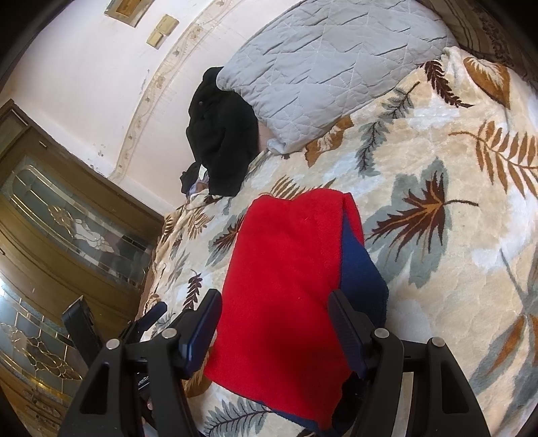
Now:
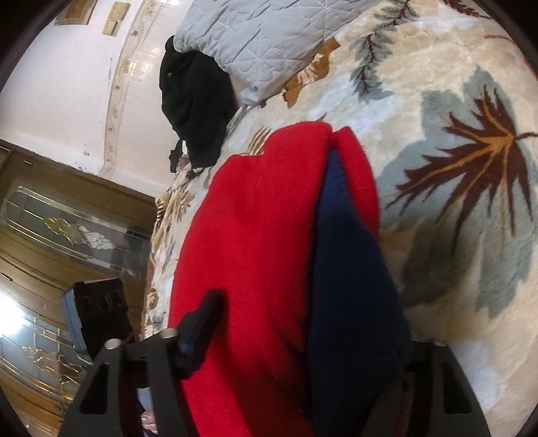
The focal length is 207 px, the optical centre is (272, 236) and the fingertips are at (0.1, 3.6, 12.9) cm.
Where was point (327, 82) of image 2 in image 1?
[340, 154]
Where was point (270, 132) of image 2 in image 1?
[293, 183]
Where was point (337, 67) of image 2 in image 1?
[347, 141]
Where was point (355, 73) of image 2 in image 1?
[359, 152]
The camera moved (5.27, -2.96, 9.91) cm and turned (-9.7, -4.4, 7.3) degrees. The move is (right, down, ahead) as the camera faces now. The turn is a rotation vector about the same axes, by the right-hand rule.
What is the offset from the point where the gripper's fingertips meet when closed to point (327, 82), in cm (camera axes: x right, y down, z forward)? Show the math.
Match in image 1: (340, 154)
Lens distortion: too large to triangulate
Depth ≈ 18.3 cm
Right of the camera ≈ 6.3 cm
Down from the camera ≈ -17.7 cm
Offset = (right, down, depth) - fingertips = (6.3, -17.7, 18.3) - (0.1, 3.6, 12.9) = (6.2, -21.3, 5.4) cm
Between the fingers? no
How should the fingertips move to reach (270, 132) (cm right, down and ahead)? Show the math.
Match in image 1: (293, 183)
Lens distortion: small
Without the rotation = (293, 183) rotated by (9.7, 4.4, -7.3) degrees = (301, 139)
Parallax in x = 301 - 270 = 31 px
Pixels from centre = 301 - 272 = 29 px
Depth = (focal length * move right - pixels from centre * move ahead) / parallax = (207 * 5.27 - 29 * 9.91) / 31 = (1090.89 - 287.39) / 31 = 803.5 / 31 = 25.9 cm
Right of the camera ≈ -0.3 cm
Down from the camera ≈ -14.3 cm
Offset = (right, down, depth) - fingertips = (-0.3, -14.3, 25.9) - (0.1, 3.6, 12.9) = (-0.4, -17.9, 13.0) cm
Between the fingers? no
